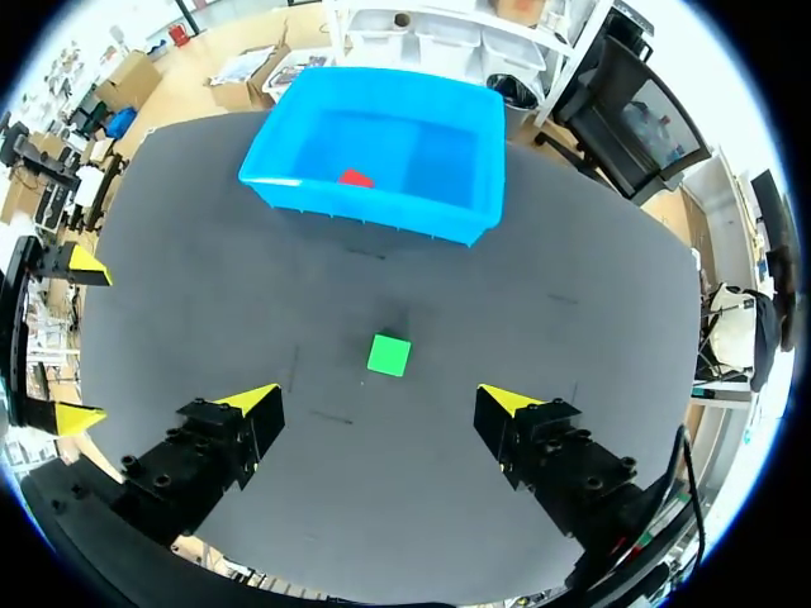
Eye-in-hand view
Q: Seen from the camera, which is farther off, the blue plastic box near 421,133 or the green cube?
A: The blue plastic box.
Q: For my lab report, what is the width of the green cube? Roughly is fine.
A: 0.03 meters.
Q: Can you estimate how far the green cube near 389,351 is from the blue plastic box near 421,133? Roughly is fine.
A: 0.24 meters.
